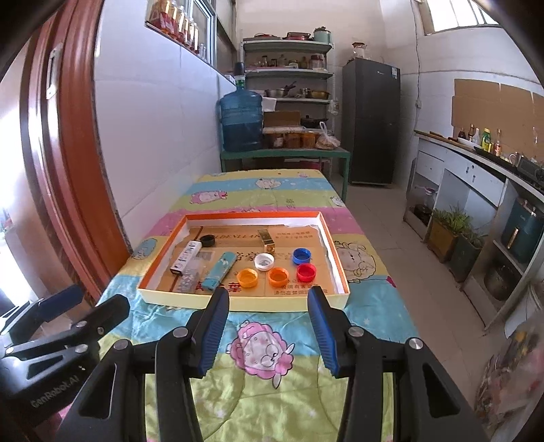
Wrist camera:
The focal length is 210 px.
Point (373, 192) lies at roughly 202.6 cm from the camera.
Point (360, 205) appears at a camera distance of 173.4 cm.
Between point (168, 293) and point (380, 281), the one lying at greater depth is point (380, 281).
Point (205, 142) lies at roughly 89.8 cm from the camera.
The camera sees point (122, 311) at a depth of 11.4 cm.
The Euclidean distance from point (122, 311) to point (323, 343) measures 13.3 cm.
The depth of point (323, 343) is 8.4 cm.
